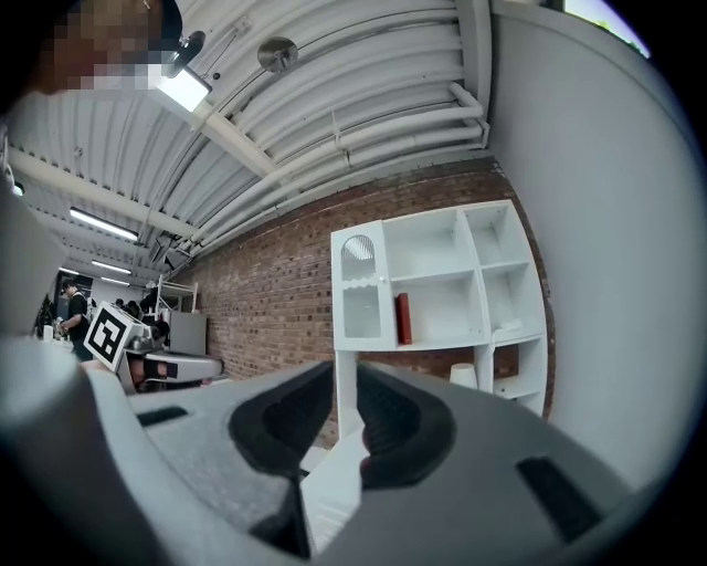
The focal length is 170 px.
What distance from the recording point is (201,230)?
1596 millimetres

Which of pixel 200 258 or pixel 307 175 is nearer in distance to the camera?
pixel 307 175

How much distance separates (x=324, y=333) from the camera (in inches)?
47.00

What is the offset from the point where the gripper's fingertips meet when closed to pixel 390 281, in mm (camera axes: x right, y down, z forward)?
(199, -59, 669)

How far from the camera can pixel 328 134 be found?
1.131 meters

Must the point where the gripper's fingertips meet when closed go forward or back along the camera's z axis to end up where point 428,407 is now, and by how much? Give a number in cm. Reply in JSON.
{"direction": "back", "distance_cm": 4.9}

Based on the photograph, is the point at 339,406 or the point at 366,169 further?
the point at 366,169

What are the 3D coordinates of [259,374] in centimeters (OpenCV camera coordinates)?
(-86.2, 87.1, 135.6)

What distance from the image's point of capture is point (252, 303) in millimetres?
1547

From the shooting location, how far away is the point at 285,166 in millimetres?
1083

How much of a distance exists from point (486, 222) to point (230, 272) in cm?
252.7

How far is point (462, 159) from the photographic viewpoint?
1067 millimetres

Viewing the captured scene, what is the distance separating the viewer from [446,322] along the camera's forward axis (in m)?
0.851

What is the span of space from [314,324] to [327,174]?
1188mm

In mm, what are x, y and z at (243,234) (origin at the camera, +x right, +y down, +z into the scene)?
(-1349, -605, 1871)

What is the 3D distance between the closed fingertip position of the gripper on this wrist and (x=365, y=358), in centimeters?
104.1

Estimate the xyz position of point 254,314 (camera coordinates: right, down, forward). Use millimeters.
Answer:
(-941, 316, 1507)

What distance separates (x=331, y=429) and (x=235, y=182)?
252.8 centimetres

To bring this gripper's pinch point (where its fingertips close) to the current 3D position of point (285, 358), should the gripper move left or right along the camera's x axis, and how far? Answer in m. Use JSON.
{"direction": "left", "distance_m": 0.531}

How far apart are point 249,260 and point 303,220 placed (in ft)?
2.608

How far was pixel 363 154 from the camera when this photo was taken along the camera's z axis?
3.412 ft

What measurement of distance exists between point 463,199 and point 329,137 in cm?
120.5

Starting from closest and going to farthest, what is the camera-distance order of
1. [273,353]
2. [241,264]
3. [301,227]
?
[273,353] < [301,227] < [241,264]

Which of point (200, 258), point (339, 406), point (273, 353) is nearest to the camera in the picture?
point (339, 406)

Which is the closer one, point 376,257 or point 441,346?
point 441,346

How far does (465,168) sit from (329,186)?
1157 mm

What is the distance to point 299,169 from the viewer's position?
109.9 centimetres
